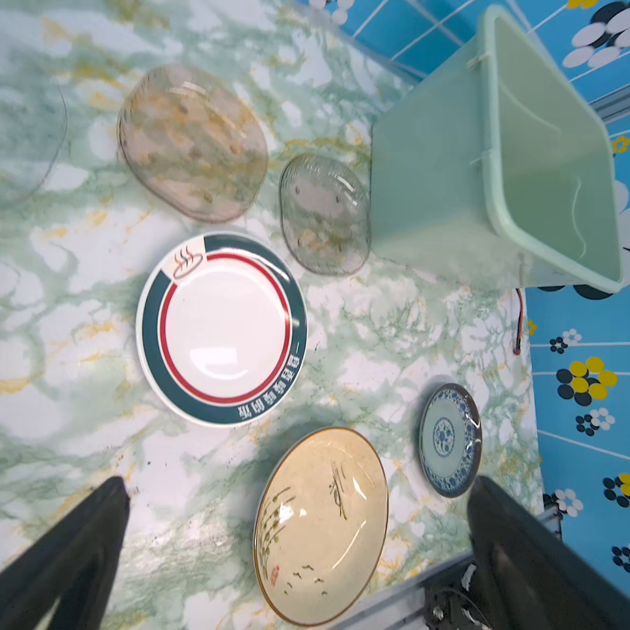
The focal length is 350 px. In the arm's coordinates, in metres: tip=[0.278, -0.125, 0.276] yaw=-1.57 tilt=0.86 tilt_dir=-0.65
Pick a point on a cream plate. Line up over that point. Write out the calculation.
Cream plate: at (324, 504)
Where the gripper would land: (116, 406)
Gap right in the image ≈ 0.227 m
Gap up in the image ≈ -0.115 m
Image right, in the arm's axes = (cos(yaw), sin(yaw)) = (cos(-1.57), sin(-1.57)) = (0.001, -1.000)
Image up, in the arm's axes = (-sin(yaw), cos(yaw)) = (1.000, 0.001)
Move = gap right × image right + gap up × image up = 0.227 × (0.001, -1.000) + (-0.115) × (1.000, 0.001) = (-0.115, -0.227) m
Goal = tip + move = (0.278, -0.125) + (-0.115, -0.227) = (0.163, -0.352) m
Length of the move = √((-0.115)² + (-0.227)²) = 0.254 m
Lined up to begin with (within 0.02 m)? 0.254 ≥ 0.02, so no
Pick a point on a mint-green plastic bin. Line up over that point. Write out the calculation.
Mint-green plastic bin: at (492, 158)
Where the gripper would land: (116, 406)
Gap right in the image ≈ 0.281 m
Gap up in the image ≈ 0.216 m
Image right, in the arm's axes = (cos(yaw), sin(yaw)) = (cos(-1.57), sin(-1.57)) = (0.001, -1.000)
Image up, in the arm's axes = (-sin(yaw), cos(yaw)) = (1.000, 0.001)
Move = gap right × image right + gap up × image up = 0.281 × (0.001, -1.000) + 0.216 × (1.000, 0.001) = (0.216, -0.281) m
Goal = tip + move = (0.278, -0.125) + (0.216, -0.281) = (0.494, -0.406) m
Length of the move = √(0.216² + (-0.281)²) = 0.354 m
Lined up to begin with (within 0.02 m)? 0.354 ≥ 0.02, so no
